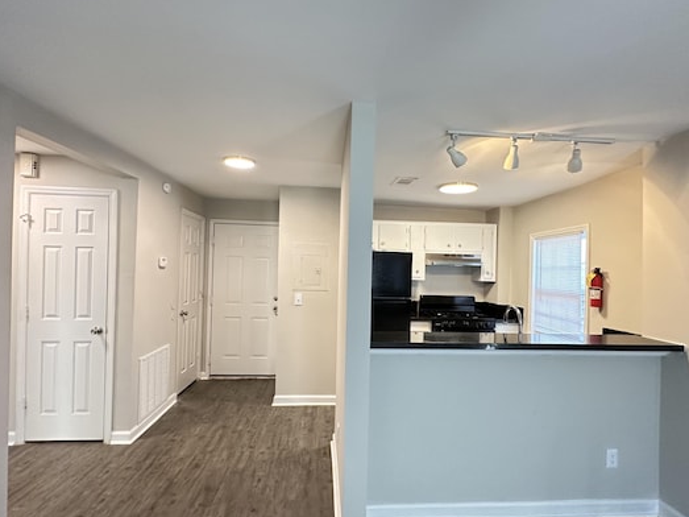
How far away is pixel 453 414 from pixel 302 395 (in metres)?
2.23

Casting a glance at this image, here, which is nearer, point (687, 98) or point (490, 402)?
point (687, 98)

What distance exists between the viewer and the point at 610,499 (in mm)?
2405

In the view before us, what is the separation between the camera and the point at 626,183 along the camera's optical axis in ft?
10.5

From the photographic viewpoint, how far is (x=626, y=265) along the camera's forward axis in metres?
3.19

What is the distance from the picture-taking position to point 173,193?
4.08 meters

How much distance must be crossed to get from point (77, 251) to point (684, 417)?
14.4ft

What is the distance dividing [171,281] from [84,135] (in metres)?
1.80

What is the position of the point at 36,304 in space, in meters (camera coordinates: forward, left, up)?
(3.23, 2.48, -0.37)

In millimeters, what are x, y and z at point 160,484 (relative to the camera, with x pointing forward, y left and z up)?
(2666, 1242, -1529)

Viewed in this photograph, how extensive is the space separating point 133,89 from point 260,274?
3413 mm

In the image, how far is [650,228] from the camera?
253 centimetres

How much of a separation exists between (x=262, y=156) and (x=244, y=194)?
1.78m

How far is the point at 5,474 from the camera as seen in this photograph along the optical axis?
6.71 ft

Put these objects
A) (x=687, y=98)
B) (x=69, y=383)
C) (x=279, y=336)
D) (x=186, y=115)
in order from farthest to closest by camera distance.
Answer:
(x=279, y=336) → (x=69, y=383) → (x=186, y=115) → (x=687, y=98)

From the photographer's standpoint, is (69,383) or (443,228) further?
(443,228)

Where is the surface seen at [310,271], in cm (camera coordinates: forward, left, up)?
(426, 36, -14)

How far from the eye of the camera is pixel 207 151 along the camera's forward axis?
119 inches

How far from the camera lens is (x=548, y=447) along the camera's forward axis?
7.88ft

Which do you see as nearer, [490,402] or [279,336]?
[490,402]

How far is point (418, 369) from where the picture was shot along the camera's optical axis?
234 cm

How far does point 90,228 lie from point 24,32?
2.05 meters

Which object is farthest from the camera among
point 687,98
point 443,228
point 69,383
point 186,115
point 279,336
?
point 443,228
